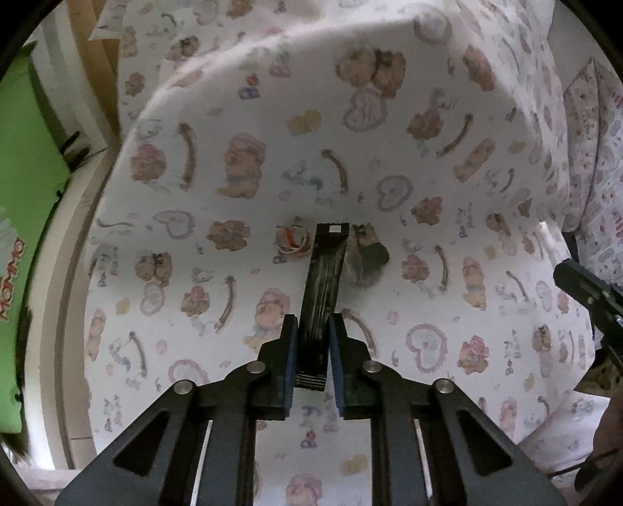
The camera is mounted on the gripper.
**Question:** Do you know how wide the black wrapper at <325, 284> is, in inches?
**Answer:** About 0.7 inches

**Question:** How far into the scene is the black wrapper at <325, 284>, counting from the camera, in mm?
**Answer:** About 132 millimeters

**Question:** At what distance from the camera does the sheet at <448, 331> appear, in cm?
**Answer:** About 15.0 centimeters

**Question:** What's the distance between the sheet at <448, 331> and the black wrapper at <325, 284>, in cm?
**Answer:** About 10.3 centimeters

